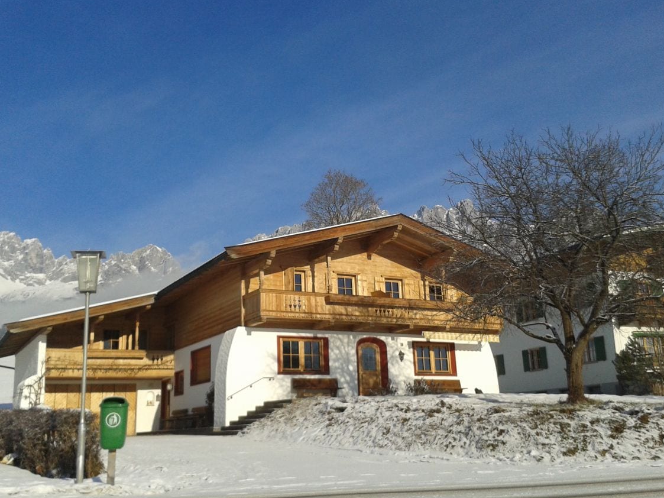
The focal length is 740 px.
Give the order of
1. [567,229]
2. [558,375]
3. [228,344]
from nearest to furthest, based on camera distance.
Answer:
[567,229] < [228,344] < [558,375]

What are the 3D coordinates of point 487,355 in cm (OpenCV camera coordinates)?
(636, 437, 3022)

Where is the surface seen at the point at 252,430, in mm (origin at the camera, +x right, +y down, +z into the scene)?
(-2487, 5688, 23128)

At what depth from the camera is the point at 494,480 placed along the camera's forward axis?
12.1 m

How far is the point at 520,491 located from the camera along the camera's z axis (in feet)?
35.2

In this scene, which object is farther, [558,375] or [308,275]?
[558,375]

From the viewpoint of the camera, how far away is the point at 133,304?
92.3 feet

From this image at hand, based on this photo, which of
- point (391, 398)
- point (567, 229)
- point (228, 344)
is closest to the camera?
point (567, 229)

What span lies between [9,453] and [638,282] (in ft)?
47.2

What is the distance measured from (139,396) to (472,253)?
56.7ft

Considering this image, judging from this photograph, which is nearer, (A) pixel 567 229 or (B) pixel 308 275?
(A) pixel 567 229

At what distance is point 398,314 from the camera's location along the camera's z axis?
27.4 meters

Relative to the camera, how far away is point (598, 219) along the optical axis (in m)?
17.9

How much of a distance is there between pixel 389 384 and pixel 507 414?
10.9 m

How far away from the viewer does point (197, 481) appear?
12.7 metres

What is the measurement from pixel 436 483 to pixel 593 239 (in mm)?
8371

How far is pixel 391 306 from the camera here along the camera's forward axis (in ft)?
89.6

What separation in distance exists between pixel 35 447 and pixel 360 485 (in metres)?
5.69

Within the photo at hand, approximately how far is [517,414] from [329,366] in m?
10.9

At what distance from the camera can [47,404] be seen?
28.6m

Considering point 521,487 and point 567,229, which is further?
point 567,229

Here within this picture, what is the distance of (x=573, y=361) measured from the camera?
18.4m

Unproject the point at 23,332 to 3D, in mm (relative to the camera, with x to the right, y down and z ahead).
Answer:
(-11649, 3142, 27776)
